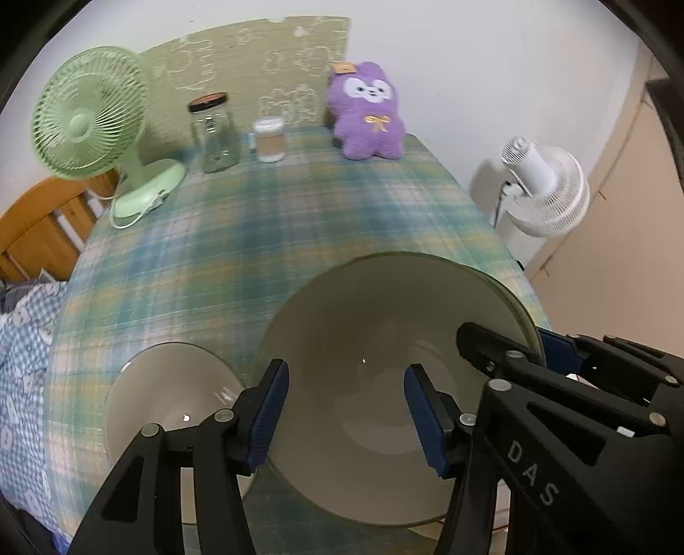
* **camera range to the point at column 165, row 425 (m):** 0.17
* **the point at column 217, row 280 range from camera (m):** 0.27
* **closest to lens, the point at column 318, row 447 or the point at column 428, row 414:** point at column 428, row 414
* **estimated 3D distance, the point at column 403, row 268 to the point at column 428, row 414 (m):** 0.08
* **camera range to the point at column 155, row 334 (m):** 0.23
